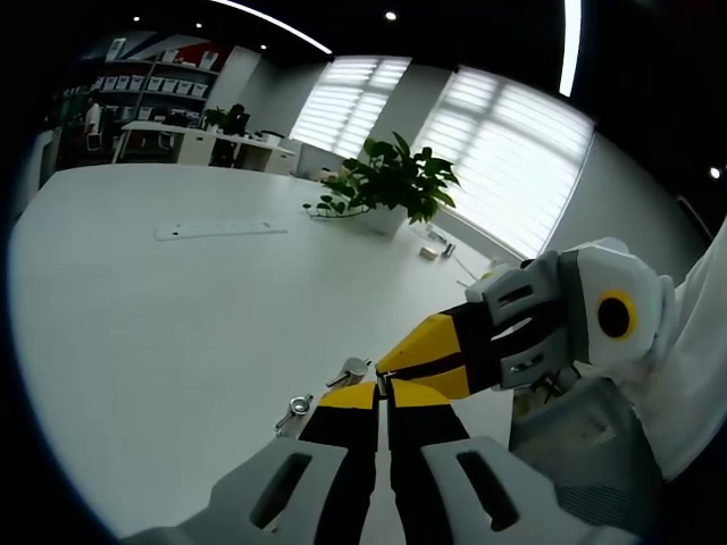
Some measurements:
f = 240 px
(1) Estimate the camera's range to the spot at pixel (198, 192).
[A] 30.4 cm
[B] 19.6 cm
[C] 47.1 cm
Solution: [C] 47.1 cm
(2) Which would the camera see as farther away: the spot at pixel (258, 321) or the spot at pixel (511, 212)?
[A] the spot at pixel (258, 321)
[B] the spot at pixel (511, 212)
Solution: [B] the spot at pixel (511, 212)
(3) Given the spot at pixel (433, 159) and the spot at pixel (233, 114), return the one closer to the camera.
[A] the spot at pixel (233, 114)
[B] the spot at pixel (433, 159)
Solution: [B] the spot at pixel (433, 159)
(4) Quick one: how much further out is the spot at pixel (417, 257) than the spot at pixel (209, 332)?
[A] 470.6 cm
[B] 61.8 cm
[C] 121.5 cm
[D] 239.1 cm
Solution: [B] 61.8 cm
